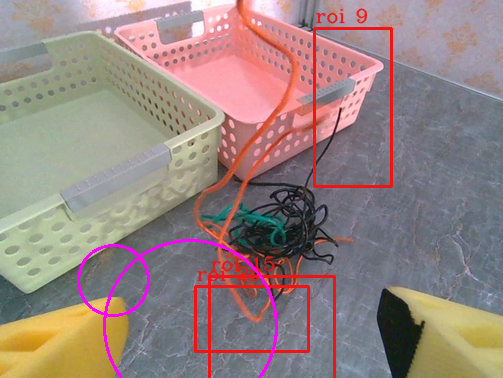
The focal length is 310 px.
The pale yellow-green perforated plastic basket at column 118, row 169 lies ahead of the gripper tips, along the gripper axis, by 13.2 cm.
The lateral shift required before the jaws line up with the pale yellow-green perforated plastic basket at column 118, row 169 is 9.5 cm left.
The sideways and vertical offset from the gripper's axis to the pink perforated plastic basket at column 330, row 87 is 7.8 cm right and 3.0 cm up.
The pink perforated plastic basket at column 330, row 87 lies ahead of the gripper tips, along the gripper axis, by 25.6 cm.
